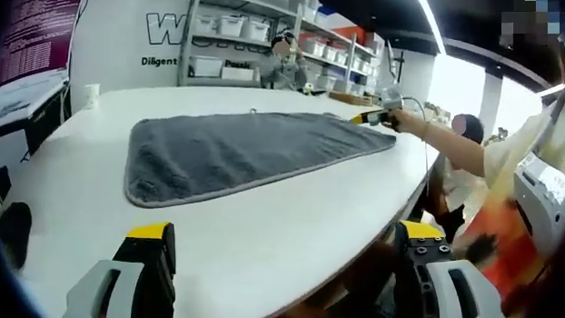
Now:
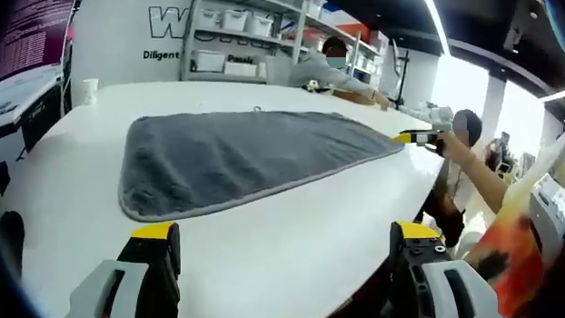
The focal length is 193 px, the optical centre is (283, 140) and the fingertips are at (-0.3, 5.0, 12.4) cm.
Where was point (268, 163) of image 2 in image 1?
[261, 157]
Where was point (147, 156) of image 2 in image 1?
[150, 152]
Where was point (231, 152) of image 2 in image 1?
[227, 148]
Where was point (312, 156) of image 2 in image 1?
[304, 152]
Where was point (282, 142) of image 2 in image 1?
[277, 140]
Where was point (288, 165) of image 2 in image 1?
[279, 160]
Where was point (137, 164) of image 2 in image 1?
[141, 159]
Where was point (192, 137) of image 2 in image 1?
[191, 136]
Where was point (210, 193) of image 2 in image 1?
[206, 182]
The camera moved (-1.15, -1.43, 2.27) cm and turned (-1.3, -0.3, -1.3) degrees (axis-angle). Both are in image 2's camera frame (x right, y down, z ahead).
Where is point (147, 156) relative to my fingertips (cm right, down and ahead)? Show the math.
In image 1: (150, 152)
Lens distortion: too large to triangulate
Depth ≈ 22.5 cm
Right of the camera ≈ -19.5 cm
Down from the camera ≈ 2.3 cm
From the fingertips = (right, down, depth) - fingertips = (-19.5, 2.3, 22.5) - (-0.3, 5.0, 12.4) = (-19.2, -2.7, 10.1) cm
Between the fingers? no
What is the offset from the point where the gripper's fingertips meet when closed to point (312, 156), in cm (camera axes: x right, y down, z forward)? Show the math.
In image 1: (304, 152)
Lens distortion: small
Without the rotation = (304, 152) rotated by (1.3, 0.3, 1.3) degrees = (305, 148)
Parallax in y = 148 - 156 = -8 px, too small to triangulate
Depth ≈ 34.4 cm
Right of the camera = (x - centre x) · depth / focal length = (312 - 283) · 34.4 / 193 = 5.2 cm
Down from the camera = (y - centre y) · depth / focal length = (156 - 140) · 34.4 / 193 = 2.9 cm
From the fingertips = (right, down, depth) - fingertips = (5.2, 2.9, 34.4) - (-0.3, 5.0, 12.4) = (5.5, -2.1, 22.0) cm
Between the fingers? no
